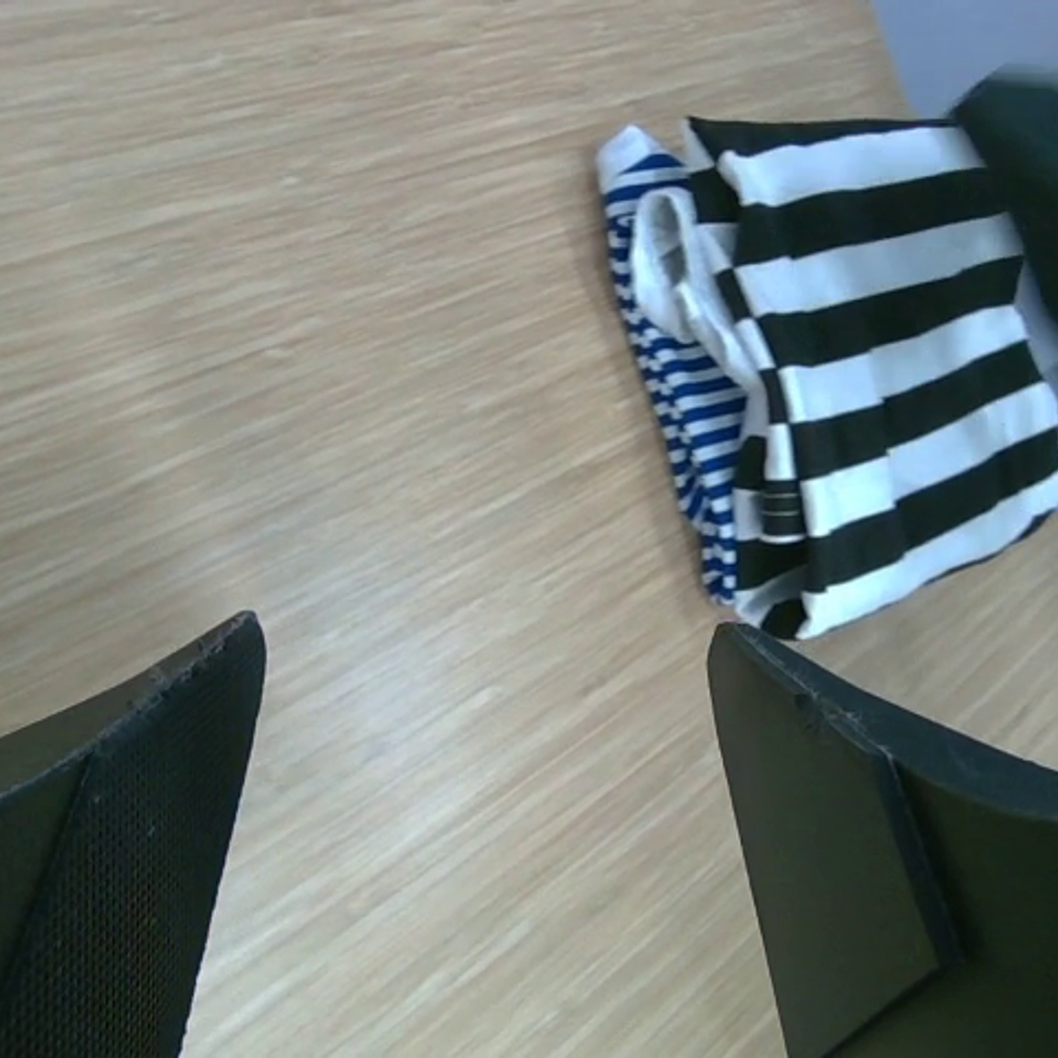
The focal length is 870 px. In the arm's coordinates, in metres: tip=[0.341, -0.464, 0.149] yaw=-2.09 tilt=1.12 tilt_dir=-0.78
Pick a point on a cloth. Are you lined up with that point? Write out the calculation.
Cloth: pixel (836, 258)
Spot straight below the gripper: (294, 661)
Gap right in the image ≈ 0.166 m
Gap up in the image ≈ 0.141 m
Image right, in the arm's axes = (cos(yaw), sin(yaw)) = (cos(-2.09), sin(-2.09)) = (-0.496, -0.868)
Image up, in the arm's axes = (-sin(yaw), cos(yaw)) = (0.868, -0.496)
Move = gap right × image right + gap up × image up = 0.166 × (-0.496, -0.868) + 0.141 × (0.868, -0.496) = (0.040, -0.214) m
Target = tip + move = (0.341, -0.464) + (0.040, -0.214) = (0.381, -0.678) m
Length of the move = √(0.040² + (-0.214)²) = 0.218 m
Lined up (within 0.02 m)? 0.218 ≥ 0.02, so no
